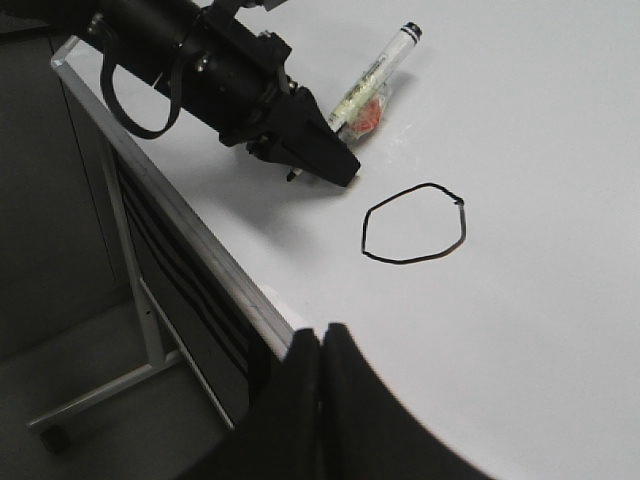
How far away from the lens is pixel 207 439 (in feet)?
3.603

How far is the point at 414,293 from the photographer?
31.7 cm

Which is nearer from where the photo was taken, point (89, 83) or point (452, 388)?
point (452, 388)

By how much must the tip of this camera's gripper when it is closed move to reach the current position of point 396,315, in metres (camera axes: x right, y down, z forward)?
(0.046, 0.024, 0.199)

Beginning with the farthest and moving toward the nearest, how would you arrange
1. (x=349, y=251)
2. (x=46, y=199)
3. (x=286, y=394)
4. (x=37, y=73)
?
(x=46, y=199) → (x=37, y=73) → (x=349, y=251) → (x=286, y=394)

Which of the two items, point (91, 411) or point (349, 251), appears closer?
point (349, 251)

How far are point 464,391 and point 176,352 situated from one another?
1.037 meters

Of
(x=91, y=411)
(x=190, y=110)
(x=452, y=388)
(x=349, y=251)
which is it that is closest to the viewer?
(x=452, y=388)

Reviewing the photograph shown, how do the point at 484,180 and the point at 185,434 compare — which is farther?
the point at 185,434

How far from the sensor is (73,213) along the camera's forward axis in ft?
3.679

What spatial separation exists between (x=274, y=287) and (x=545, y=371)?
0.187 meters

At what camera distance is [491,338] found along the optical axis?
0.941 feet

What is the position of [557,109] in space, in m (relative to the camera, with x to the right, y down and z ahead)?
(0.150, -0.077, 0.318)

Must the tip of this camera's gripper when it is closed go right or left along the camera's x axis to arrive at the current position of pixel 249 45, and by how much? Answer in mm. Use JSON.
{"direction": "left", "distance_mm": 45}

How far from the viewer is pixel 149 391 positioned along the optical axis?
3.895ft

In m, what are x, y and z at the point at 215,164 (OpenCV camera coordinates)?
(-0.098, -0.058, 0.441)

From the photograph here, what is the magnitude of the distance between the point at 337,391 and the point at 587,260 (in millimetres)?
244

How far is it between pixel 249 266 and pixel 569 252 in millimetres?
222

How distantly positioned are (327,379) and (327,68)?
1.219ft

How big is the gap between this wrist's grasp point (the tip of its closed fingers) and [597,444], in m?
0.202

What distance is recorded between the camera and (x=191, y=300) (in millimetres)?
662

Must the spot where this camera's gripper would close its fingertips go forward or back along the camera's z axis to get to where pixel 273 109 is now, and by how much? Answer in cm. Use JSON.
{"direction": "forward", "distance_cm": 17.1}

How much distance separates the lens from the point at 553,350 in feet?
0.887

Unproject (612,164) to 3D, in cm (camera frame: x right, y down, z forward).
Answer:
(17.0, -3.8, 29.1)

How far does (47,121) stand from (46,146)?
59 mm

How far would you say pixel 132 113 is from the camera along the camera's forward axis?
0.531 metres

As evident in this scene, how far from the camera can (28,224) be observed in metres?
1.070
